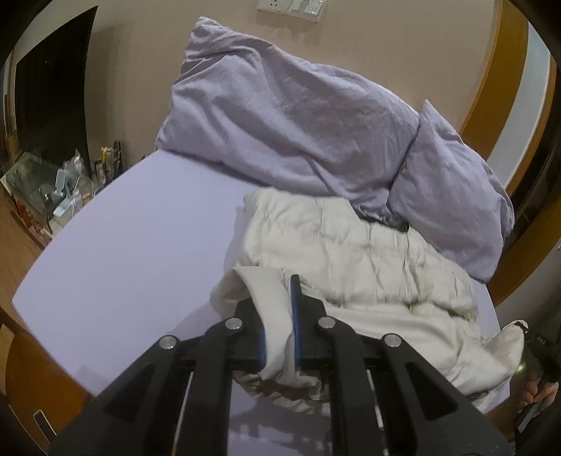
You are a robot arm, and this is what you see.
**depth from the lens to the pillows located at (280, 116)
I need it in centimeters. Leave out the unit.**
43

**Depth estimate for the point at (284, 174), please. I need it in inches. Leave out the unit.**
19

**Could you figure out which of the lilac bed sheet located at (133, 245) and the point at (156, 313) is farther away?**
lilac bed sheet located at (133, 245)

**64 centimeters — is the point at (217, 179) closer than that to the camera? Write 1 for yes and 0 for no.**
1

